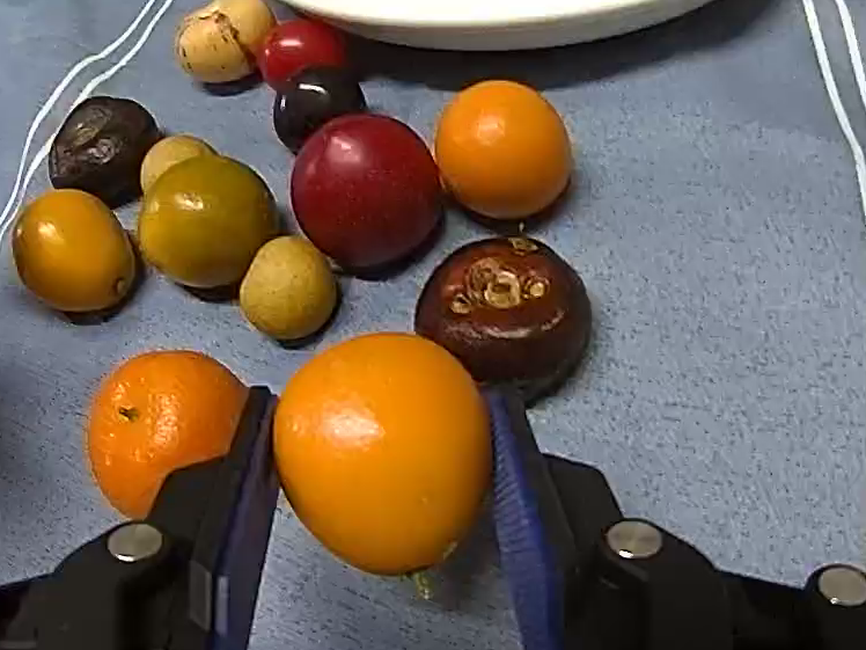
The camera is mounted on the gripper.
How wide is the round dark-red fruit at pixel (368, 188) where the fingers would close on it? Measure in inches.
About 1.6 inches.
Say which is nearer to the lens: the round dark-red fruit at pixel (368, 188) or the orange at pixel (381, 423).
I'd say the orange.
